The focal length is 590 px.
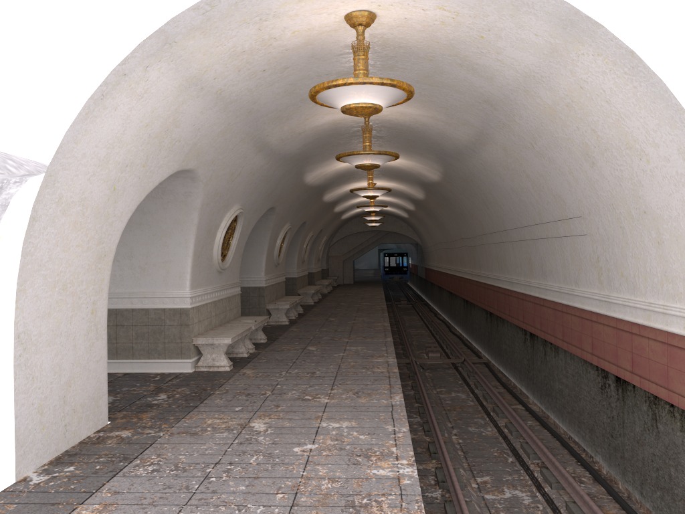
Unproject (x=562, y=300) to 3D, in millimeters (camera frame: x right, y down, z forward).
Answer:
(3255, 647, 8760)

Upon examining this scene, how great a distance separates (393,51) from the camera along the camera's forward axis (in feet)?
21.7

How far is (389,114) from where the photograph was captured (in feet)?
31.5

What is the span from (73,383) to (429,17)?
4779 millimetres

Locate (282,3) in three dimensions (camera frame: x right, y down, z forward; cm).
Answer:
(-52, -218, 512)

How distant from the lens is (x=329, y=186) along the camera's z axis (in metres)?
17.0

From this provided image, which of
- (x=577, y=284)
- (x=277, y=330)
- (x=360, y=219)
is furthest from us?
(x=360, y=219)

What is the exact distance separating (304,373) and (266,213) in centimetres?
612

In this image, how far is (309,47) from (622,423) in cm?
558

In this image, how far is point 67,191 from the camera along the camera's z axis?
5.03 metres

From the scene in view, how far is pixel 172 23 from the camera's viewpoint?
4629 millimetres

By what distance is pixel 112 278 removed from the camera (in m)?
9.05

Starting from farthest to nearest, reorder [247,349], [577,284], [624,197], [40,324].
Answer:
[247,349]
[577,284]
[624,197]
[40,324]

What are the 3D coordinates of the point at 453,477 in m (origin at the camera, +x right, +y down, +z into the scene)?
(1.25, 2.50, 6.72)

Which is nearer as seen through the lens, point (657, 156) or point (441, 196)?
point (657, 156)

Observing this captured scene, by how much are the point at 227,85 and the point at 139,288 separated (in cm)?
401

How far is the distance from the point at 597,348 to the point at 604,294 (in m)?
0.79

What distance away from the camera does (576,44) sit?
4839 millimetres

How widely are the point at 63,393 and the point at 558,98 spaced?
5497 mm

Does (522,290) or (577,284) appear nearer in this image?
(577,284)

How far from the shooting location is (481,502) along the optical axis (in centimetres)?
686

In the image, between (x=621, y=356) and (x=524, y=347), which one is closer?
(x=621, y=356)

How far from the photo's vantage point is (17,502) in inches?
167
